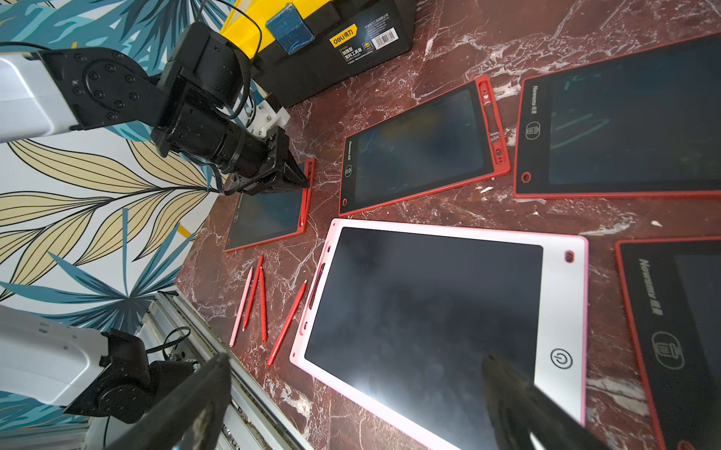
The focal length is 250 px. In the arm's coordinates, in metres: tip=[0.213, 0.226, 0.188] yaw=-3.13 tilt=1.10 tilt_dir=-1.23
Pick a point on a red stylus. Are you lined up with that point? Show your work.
Red stylus: at (299, 297)
Spot straight below the gripper: (461, 376)
Gap right in the picture ≈ -0.202 m
Gap up in the picture ≈ 0.091 m
Picture right, in the arm's axes = (cos(yaw), sin(yaw)) = (cos(-3.13), sin(-3.13)) = (-1.000, -0.012)
Picture up, in the arm's axes = (-sin(yaw), cos(yaw)) = (0.012, -1.000)
Move = gap right × picture right + gap up × picture up = -0.202 × (-1.000, -0.012) + 0.091 × (0.012, -1.000) = (0.203, -0.089) m
New position = tip + move = (0.213, 0.226) + (0.203, -0.089) = (0.416, 0.137) m
Distance to move = √(0.203² + (-0.089)²) = 0.222 m
Lined up (within 0.02 m)? 0.222 ≥ 0.02, so no
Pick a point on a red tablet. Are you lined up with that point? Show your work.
Red tablet: at (432, 150)
Spot straight below the gripper: (461, 376)
Gap right in the picture ≈ 0.014 m (measured parallel to the ground, though from here the point appears left of the landing spot)
Gap up in the picture ≈ 0.237 m
Picture right, in the arm's axes = (cos(yaw), sin(yaw)) = (cos(-3.13), sin(-3.13)) = (-1.000, -0.012)
Picture up, in the arm's axes = (-sin(yaw), cos(yaw)) = (0.012, -1.000)
Move = gap right × picture right + gap up × picture up = 0.014 × (-1.000, -0.012) + 0.237 × (0.012, -1.000) = (-0.011, -0.237) m
New position = tip + move = (0.213, 0.226) + (-0.011, -0.237) = (0.202, -0.011) m
Distance to move = √((-0.011)² + (-0.237)²) = 0.237 m
Lined up (within 0.02 m)? 0.237 ≥ 0.02, so no
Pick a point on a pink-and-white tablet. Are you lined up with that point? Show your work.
Pink-and-white tablet: at (424, 297)
Spot straight below the gripper: (461, 376)
Gap right in the picture ≈ -0.022 m
Gap up in the picture ≈ 0.066 m
Picture right, in the arm's axes = (cos(yaw), sin(yaw)) = (cos(-3.13), sin(-3.13)) = (-1.000, -0.012)
Picture up, in the arm's axes = (-sin(yaw), cos(yaw)) = (0.012, -1.000)
Move = gap right × picture right + gap up × picture up = -0.022 × (-1.000, -0.012) + 0.066 × (0.012, -1.000) = (0.023, -0.066) m
New position = tip + move = (0.213, 0.226) + (0.023, -0.066) = (0.236, 0.160) m
Distance to move = √(0.023² + (-0.066)²) = 0.070 m
Lined up (within 0.02 m)? 0.070 ≥ 0.02, so no
